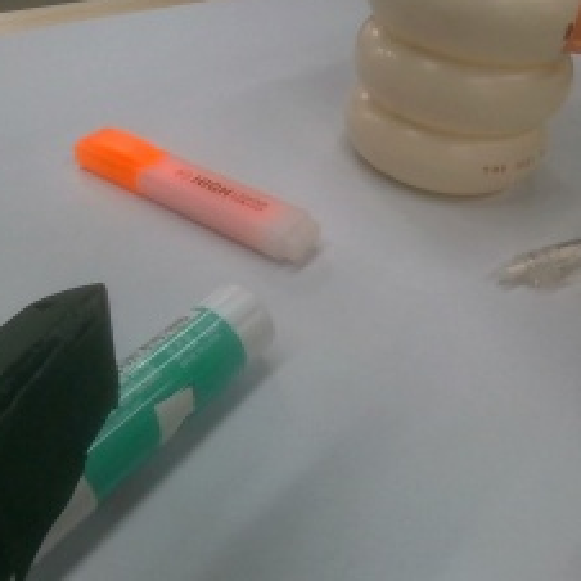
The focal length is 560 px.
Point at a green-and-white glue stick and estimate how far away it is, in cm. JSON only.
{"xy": [183, 366], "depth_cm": 15.6}
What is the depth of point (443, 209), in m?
0.264
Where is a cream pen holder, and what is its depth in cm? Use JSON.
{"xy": [474, 29], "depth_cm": 21.4}
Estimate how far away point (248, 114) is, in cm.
31.4
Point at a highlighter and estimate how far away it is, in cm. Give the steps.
Location: (209, 199)
Edges: (186, 215), (207, 171)
Size in pixels = √((207 - 186)² + (215 - 171)²) = 49 px
True size ≈ 2.2 cm
Depth = focal length · true size / size in pixels = 560 · 2.2 / 49 = 25.1 cm
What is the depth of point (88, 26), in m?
0.384
